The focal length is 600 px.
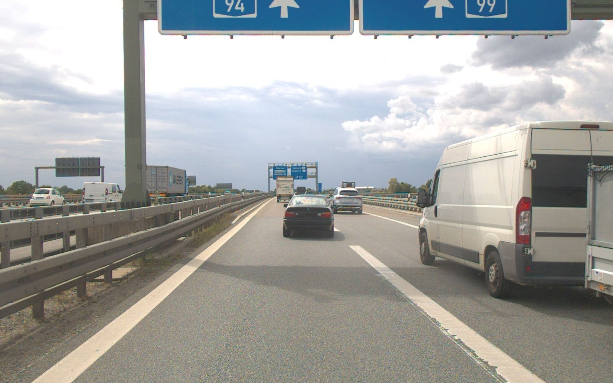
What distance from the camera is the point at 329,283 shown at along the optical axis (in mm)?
9992

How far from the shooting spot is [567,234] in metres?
7.38

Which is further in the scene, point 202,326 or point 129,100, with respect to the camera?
point 129,100

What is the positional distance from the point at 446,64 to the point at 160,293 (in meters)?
9.55

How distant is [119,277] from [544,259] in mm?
6885

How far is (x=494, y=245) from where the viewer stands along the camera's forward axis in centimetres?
890

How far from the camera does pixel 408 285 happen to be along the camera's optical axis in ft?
32.3

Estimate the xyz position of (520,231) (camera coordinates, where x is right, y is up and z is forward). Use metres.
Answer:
(2.88, -0.51, 8.08)

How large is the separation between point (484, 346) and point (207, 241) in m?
12.9

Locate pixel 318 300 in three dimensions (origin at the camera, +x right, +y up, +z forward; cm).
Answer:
(17, -145, 839)

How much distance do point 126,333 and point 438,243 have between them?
22.6ft

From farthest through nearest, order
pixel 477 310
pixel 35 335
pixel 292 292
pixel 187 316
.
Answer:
1. pixel 292 292
2. pixel 477 310
3. pixel 187 316
4. pixel 35 335

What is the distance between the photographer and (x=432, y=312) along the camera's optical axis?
25.2ft

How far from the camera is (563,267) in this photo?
7.37 meters

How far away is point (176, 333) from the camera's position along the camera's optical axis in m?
6.39

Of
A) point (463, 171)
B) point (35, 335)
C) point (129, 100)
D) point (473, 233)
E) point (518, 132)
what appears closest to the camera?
point (35, 335)

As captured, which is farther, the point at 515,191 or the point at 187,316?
the point at 515,191

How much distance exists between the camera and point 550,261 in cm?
720

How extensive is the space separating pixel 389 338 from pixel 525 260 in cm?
263

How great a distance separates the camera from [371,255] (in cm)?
1444

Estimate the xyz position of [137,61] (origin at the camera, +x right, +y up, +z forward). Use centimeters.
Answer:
(-419, 307, 1486)

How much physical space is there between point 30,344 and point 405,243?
42.7ft

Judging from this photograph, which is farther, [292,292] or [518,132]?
[292,292]
